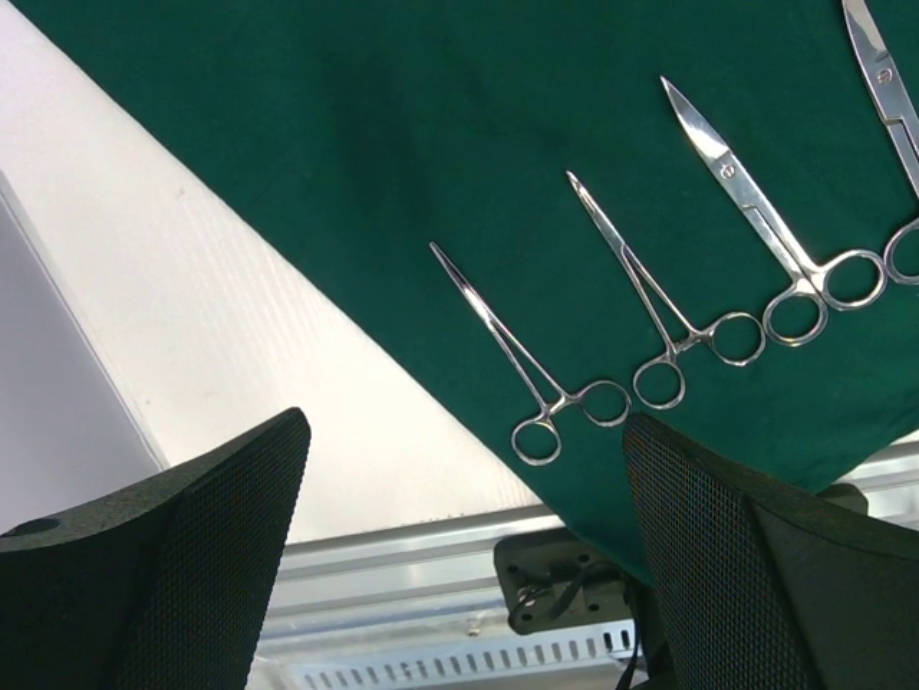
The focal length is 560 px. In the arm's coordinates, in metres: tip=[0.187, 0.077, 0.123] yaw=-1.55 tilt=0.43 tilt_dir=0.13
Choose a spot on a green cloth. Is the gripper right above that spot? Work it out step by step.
Green cloth: at (368, 130)
Where the gripper would land: (479, 288)
Error right in the image ≈ -0.045 m
Error up in the image ≈ 0.067 m
Image right, in the arm's axes = (cos(yaw), sin(yaw)) = (cos(-1.55), sin(-1.55)) = (0.021, -1.000)
Image up, in the arm's axes = (-sin(yaw), cos(yaw)) = (1.000, 0.021)
Move = error right × image right + error up × image up = -0.045 × (0.021, -1.000) + 0.067 × (1.000, 0.021) = (0.066, 0.046) m
New position = tip + move = (0.187, 0.077) + (0.066, 0.046) = (0.253, 0.123) m
Length of the move = √(0.066² + 0.046²) = 0.080 m
Lined up (within 0.02 m)? 0.080 ≥ 0.02, so no
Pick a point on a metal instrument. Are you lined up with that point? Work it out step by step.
Metal instrument: at (636, 272)
Where the gripper would land: (479, 288)
Error right in the image ≈ 0.069 m
Error up in the image ≈ 0.010 m
Image right, in the arm's axes = (cos(yaw), sin(yaw)) = (cos(-1.55), sin(-1.55)) = (0.021, -1.000)
Image up, in the arm's axes = (-sin(yaw), cos(yaw)) = (1.000, 0.021)
Move = error right × image right + error up × image up = 0.069 × (0.021, -1.000) + 0.010 × (1.000, 0.021) = (0.011, -0.069) m
New position = tip + move = (0.187, 0.077) + (0.011, -0.069) = (0.198, 0.008) m
Length of the move = √(0.011² + (-0.069)²) = 0.070 m
Lined up (within 0.02 m)? 0.070 ≥ 0.02, so no
